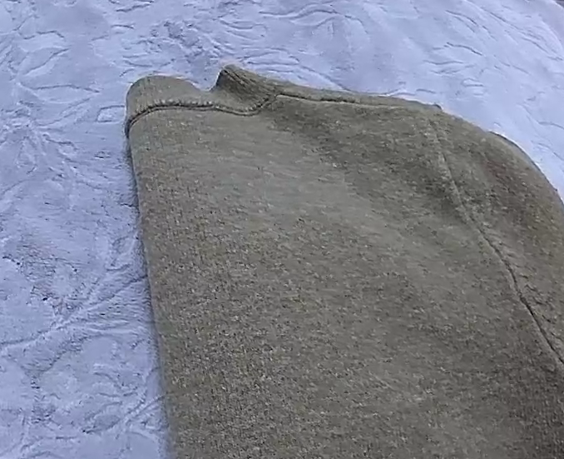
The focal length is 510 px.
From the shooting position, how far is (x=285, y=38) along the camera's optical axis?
31.9cm

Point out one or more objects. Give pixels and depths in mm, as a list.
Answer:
- folded sweater (358, 378): 181 mm

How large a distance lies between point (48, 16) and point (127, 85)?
89 mm

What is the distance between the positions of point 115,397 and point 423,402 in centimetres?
12.8

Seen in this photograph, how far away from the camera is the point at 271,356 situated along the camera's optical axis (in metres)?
0.175

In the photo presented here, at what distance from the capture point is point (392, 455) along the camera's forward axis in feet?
0.560

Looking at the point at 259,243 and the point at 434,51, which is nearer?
the point at 259,243

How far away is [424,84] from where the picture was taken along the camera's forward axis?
0.321m

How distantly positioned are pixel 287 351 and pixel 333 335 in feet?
0.065

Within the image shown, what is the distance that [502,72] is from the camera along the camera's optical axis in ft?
1.142

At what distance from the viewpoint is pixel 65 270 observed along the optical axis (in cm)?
22.5

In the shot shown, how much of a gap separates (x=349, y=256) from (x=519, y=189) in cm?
9.6

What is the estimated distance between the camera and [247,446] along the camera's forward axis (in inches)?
6.12

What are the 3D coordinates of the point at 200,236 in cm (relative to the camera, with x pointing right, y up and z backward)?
(-3.1, -0.2, -19.7)

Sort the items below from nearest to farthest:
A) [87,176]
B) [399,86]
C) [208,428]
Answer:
1. [208,428]
2. [87,176]
3. [399,86]

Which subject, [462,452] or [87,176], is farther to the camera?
[87,176]

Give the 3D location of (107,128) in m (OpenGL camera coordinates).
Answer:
(-0.092, 0.058, -0.265)

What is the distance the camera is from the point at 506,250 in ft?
0.714
